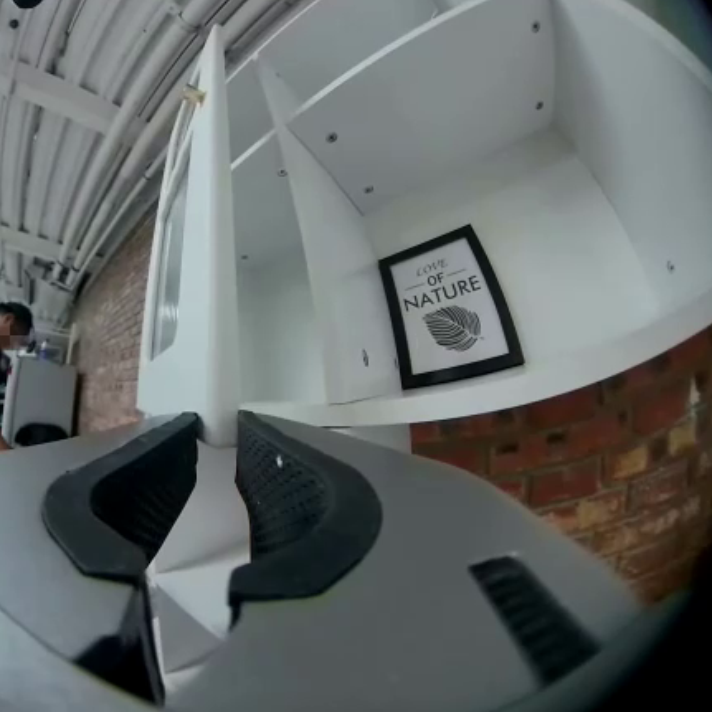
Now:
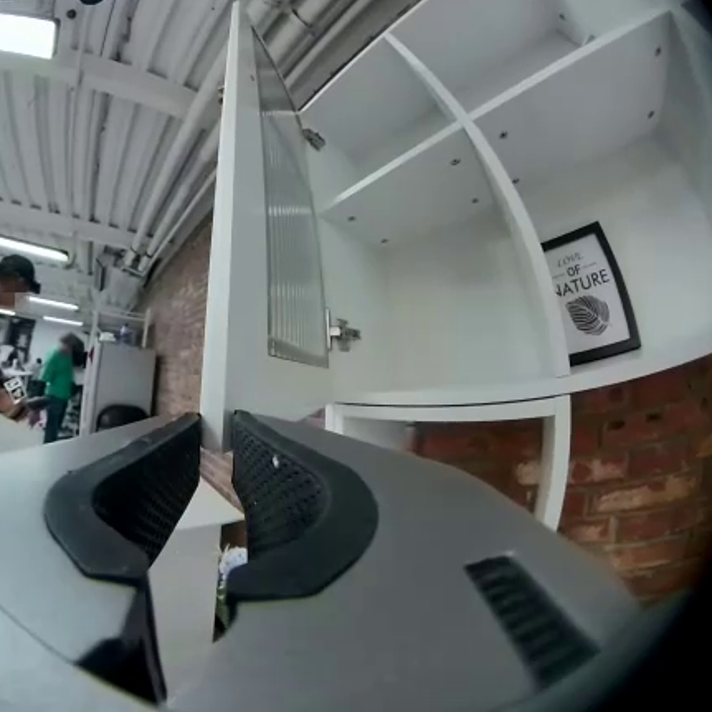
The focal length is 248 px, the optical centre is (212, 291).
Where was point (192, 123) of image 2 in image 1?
[114, 139]
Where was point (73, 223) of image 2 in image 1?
[1, 232]
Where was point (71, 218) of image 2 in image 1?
[0, 227]
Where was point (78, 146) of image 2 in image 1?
[10, 154]
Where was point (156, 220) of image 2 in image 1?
[83, 234]
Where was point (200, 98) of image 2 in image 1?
[122, 115]
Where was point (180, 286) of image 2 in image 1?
[103, 301]
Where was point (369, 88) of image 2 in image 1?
[241, 109]
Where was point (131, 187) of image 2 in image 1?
[60, 199]
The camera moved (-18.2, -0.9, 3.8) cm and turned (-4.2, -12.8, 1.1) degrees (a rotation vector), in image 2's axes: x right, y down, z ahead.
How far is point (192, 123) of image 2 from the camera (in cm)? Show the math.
In image 1: (114, 139)
Lens distortion: too large to triangulate
Estimated depth: about 115.1 cm
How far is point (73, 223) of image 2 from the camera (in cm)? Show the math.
In image 1: (1, 232)
Lens distortion: too large to triangulate
Estimated depth: about 265.3 cm
